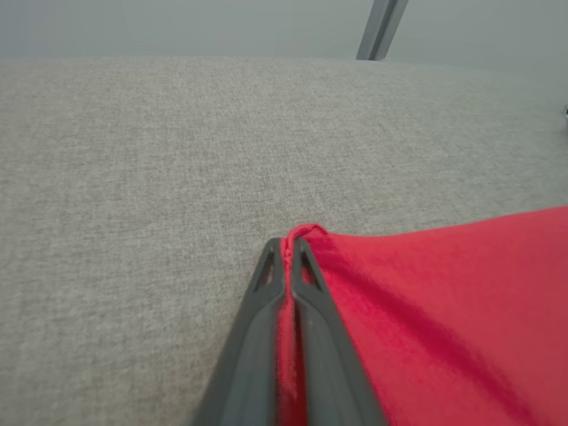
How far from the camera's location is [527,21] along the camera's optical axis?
1.793ft

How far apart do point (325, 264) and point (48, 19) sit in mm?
526

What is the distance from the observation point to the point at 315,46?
1.661 ft

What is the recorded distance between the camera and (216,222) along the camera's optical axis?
0.356 feet

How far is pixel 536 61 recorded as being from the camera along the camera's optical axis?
628 mm

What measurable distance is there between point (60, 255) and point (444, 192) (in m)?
0.156

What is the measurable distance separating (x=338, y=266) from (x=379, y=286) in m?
0.015

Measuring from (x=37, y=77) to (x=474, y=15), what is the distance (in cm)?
67.8

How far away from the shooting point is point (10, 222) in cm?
9.9

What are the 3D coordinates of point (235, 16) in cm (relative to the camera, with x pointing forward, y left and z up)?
(44.5, 7.3, 29.7)

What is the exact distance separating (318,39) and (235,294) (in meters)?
0.525

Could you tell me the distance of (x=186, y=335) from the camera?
82mm

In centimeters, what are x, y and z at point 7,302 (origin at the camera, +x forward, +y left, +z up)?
(8.2, 8.0, -2.6)

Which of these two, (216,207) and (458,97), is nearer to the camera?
(216,207)

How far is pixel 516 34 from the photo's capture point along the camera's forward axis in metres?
0.565

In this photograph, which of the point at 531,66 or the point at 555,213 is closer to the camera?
the point at 555,213

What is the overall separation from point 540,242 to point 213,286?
138mm

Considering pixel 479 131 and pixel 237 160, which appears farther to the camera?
pixel 479 131

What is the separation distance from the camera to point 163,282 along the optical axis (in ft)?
0.299

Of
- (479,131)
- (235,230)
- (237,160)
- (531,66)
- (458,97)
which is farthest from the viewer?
(531,66)

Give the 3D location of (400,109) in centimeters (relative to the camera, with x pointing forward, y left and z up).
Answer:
(18.3, -7.5, 6.6)

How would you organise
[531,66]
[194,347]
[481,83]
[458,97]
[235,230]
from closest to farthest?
[194,347], [235,230], [458,97], [481,83], [531,66]

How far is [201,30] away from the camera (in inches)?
17.66
